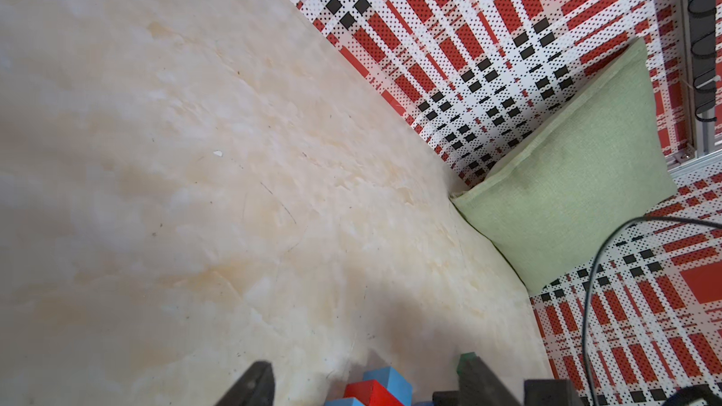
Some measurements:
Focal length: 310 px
How far to go forward till I'm level with the blue block at pixel x=386, y=376? Round it.
Approximately 10 cm.
The blue block at pixel x=386, y=376 is the target. How far do I shift sideways and vertically to align? Round it.
2 cm to the right; 15 cm down.
